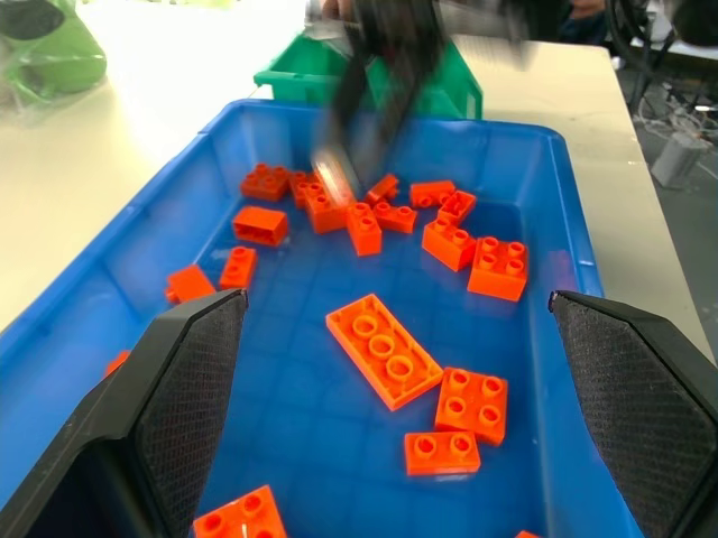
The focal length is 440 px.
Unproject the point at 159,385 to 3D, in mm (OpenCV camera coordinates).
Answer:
(-28, 16, 62)

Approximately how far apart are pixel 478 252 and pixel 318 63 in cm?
26.4

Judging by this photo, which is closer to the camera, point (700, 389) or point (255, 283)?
point (700, 389)

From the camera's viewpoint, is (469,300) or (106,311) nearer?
(106,311)

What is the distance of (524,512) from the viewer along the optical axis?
0.579ft

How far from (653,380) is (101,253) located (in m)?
0.216

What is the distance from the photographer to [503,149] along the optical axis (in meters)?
0.297

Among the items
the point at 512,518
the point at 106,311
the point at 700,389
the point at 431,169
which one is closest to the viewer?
the point at 700,389

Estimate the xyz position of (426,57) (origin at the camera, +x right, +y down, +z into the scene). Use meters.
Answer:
(0.030, -0.095, 0.195)

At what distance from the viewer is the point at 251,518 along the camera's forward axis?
0.535ft

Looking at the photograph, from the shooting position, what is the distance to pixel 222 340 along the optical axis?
85 millimetres

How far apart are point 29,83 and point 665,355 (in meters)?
0.605

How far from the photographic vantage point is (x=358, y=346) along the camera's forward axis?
0.226 m

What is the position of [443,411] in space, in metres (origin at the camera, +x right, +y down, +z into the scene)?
(0.038, 0.063, 0.198)

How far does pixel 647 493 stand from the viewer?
6.8 cm

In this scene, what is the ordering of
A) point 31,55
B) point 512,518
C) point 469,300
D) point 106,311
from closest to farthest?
point 512,518
point 106,311
point 469,300
point 31,55

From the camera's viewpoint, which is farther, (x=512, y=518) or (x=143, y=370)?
(x=512, y=518)

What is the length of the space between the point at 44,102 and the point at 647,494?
2.023 feet

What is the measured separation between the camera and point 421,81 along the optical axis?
201 millimetres

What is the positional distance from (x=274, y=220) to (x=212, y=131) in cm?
7.0

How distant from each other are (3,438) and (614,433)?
0.670 ft

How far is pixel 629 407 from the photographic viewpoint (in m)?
0.073

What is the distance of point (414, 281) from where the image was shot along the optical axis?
267 millimetres
